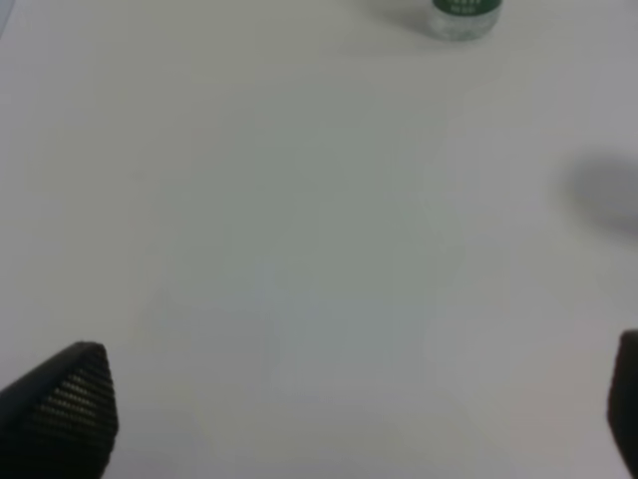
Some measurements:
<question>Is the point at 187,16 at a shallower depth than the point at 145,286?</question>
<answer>No</answer>
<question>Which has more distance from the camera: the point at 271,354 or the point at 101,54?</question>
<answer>The point at 101,54</answer>
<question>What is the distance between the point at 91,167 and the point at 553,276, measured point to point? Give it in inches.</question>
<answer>12.7 in</answer>
